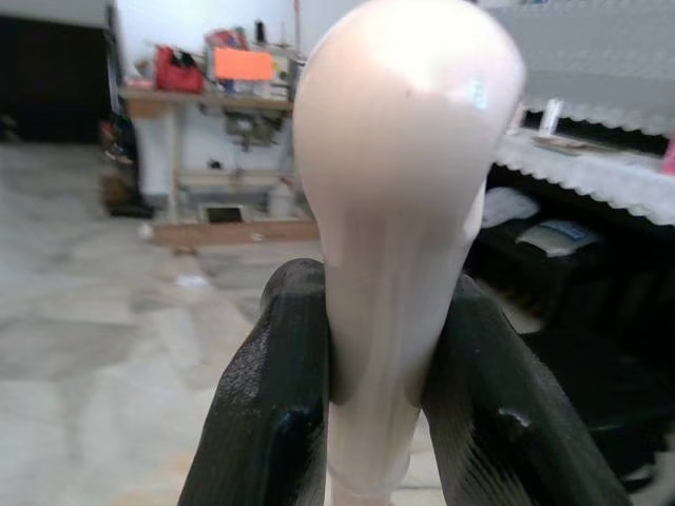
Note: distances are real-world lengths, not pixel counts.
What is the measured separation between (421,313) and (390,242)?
0.014 meters

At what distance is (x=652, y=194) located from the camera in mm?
1108

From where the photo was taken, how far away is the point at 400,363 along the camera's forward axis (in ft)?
0.235

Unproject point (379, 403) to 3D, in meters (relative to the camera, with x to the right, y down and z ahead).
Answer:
(0.007, 0.028, 0.079)

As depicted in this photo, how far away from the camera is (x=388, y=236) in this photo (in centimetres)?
5.7

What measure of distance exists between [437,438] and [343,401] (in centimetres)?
1.8

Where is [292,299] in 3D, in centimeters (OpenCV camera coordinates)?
(-0.8, 0.8, 7.5)

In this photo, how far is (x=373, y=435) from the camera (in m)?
0.088

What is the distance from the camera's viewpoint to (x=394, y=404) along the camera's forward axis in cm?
8.0

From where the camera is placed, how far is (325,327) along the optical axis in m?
0.070

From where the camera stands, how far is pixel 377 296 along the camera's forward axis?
6.3 centimetres

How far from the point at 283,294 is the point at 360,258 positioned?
0.023 metres

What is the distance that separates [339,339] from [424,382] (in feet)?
0.066

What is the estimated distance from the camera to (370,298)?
0.064 m

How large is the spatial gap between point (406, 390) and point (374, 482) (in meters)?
0.041

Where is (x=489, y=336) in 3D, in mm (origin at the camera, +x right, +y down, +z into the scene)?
(23, 13, 68)

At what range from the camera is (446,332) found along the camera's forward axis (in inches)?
2.82

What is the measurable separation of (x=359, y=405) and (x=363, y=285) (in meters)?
0.030
